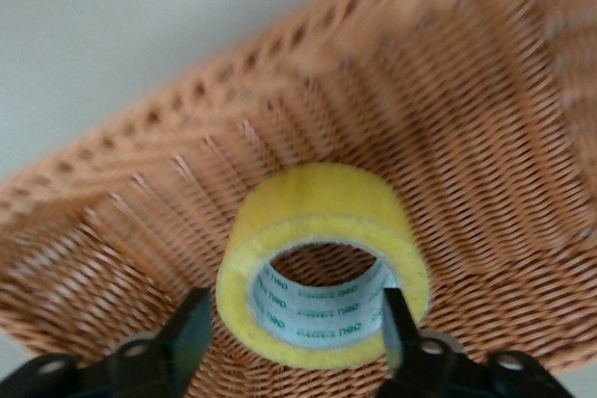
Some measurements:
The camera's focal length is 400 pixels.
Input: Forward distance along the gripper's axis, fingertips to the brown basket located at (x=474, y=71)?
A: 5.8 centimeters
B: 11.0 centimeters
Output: A
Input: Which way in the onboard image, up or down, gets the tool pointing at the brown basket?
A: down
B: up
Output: B
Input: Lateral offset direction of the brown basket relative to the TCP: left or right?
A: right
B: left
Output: A
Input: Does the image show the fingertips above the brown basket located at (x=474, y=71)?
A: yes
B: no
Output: B
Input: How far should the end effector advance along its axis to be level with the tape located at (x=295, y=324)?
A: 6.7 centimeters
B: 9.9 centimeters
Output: A
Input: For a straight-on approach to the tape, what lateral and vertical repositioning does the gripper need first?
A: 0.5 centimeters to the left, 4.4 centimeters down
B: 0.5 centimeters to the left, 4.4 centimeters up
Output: A
